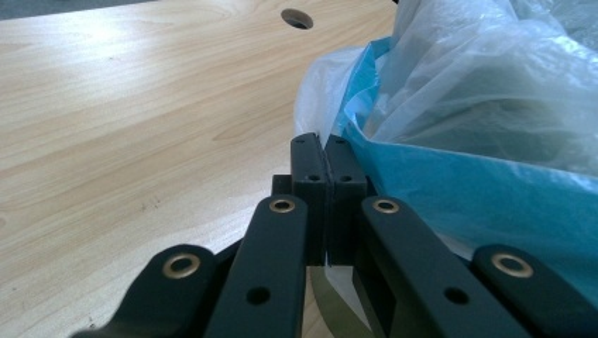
camera distance: the point at (x=88, y=30) less than the point at (x=7, y=213)? True or false?
False
How far off is the point at (x=107, y=273) from whoever took this picture (mm)?
197
I need the actual distance from the point at (x=100, y=251) to the point at (x=88, y=30), not the on-screen one. In mm, please.
237
